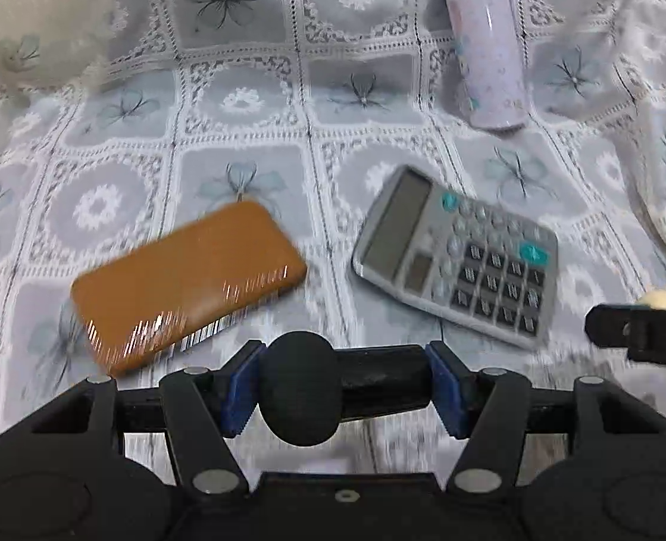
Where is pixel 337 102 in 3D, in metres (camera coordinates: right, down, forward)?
(0.003, -0.172, 0.433)

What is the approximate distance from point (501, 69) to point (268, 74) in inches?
9.15

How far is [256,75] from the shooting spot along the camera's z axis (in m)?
0.419

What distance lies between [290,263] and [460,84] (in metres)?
0.285

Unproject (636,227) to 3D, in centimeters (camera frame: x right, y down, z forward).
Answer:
(28.2, -3.7, 34.2)

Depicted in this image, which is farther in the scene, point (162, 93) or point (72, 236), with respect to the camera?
point (162, 93)

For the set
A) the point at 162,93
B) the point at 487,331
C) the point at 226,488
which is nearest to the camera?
the point at 226,488

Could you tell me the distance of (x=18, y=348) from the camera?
246 millimetres

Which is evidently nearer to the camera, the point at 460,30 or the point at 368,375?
the point at 368,375

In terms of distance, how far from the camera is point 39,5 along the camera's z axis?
29.5cm

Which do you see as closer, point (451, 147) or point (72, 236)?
point (72, 236)

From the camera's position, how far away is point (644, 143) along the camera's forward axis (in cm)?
34.5

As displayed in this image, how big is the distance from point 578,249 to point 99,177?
1.354 ft

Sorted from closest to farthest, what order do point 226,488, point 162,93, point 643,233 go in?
point 226,488 < point 643,233 < point 162,93

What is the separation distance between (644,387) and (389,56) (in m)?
0.371

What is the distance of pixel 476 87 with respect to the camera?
0.387 m

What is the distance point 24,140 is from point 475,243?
43.6 cm

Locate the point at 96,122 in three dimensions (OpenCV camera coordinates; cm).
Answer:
(-23.8, -14.4, 38.1)

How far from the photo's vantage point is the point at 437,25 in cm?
39.7

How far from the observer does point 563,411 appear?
3.47 inches

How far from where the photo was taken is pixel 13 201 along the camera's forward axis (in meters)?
0.311

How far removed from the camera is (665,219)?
326mm

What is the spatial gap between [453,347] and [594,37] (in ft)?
1.264
